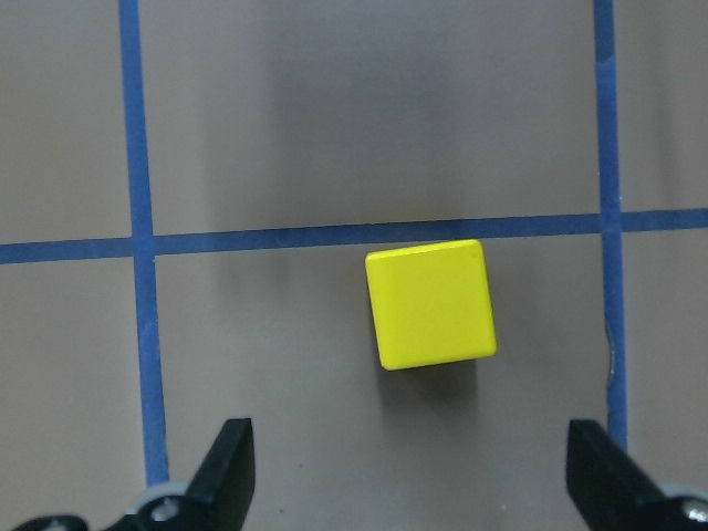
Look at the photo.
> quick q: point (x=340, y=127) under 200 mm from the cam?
Nope.
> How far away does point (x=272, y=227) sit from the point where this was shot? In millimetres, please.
270 mm.
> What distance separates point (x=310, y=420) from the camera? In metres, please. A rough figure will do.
0.28 m.
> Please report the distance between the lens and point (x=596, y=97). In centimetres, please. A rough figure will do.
26 cm.
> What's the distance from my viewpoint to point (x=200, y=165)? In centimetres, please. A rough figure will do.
27 cm.
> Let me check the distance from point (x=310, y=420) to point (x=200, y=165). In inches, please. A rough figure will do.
6 in.
